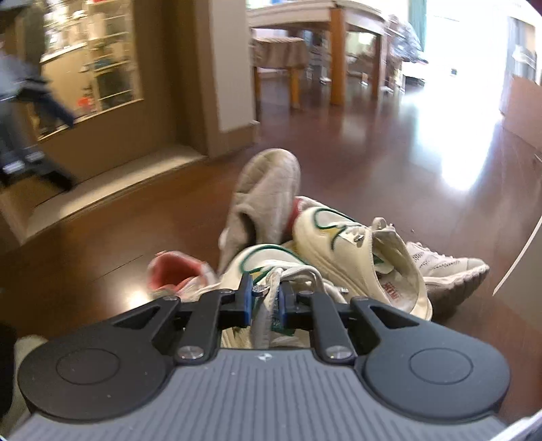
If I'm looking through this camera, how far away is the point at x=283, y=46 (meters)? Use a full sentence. Relative to the camera, the point at x=283, y=46 sits at a depth of 1.121 meters.
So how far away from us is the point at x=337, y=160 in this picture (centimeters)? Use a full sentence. Seen from the camera, the point at x=337, y=160 lies at a depth of 74.0 centimeters.
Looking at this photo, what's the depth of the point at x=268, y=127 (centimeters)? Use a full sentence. In this image, the depth of the point at x=268, y=127 is roughly 100.6 centimeters.
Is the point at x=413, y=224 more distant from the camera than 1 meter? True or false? false
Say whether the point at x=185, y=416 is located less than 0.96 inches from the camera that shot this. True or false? false
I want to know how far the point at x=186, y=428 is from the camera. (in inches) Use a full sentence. The point at x=186, y=428 is at a depth of 1.4 inches.
